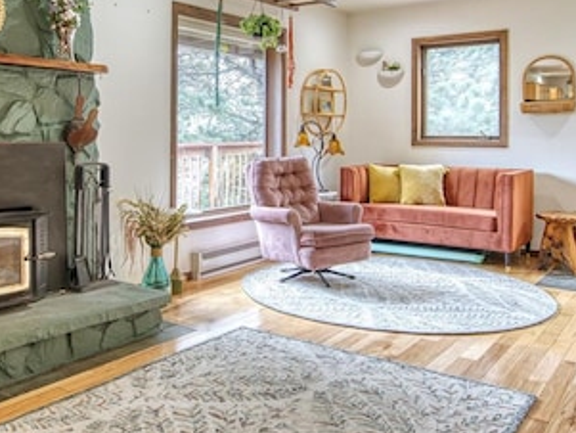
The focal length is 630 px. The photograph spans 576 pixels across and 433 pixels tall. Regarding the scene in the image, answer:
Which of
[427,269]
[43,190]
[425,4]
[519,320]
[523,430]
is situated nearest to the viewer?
[523,430]

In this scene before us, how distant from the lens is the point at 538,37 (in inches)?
243

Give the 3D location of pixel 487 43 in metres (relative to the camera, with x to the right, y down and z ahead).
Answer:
(1.97, -1.76, 6.49)

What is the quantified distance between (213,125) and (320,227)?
1.34 m

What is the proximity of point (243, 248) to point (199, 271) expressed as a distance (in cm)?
70

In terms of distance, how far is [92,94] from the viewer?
3.96 metres

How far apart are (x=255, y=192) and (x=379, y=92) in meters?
2.79

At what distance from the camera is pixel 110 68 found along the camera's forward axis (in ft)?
13.5

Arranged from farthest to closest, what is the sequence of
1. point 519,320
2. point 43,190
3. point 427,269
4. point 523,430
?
point 427,269 > point 519,320 > point 43,190 > point 523,430

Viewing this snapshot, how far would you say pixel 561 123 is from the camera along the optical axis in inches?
244

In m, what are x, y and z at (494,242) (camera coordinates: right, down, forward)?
(1.73, 0.19, 5.77)

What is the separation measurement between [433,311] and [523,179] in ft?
7.01

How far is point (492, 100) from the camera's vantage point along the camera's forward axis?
6.55 metres

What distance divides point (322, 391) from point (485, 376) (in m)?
0.87

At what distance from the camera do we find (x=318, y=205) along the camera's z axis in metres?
5.32

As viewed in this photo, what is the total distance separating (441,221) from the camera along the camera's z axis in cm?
599

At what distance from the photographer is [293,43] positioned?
614 cm

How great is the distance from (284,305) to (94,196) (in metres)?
1.47

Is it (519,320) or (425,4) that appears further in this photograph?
(425,4)

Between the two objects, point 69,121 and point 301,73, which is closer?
point 69,121

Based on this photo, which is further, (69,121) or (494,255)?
(494,255)

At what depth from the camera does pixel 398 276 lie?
530 centimetres

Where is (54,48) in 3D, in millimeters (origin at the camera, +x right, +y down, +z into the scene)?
(-1457, -1042, 3660)
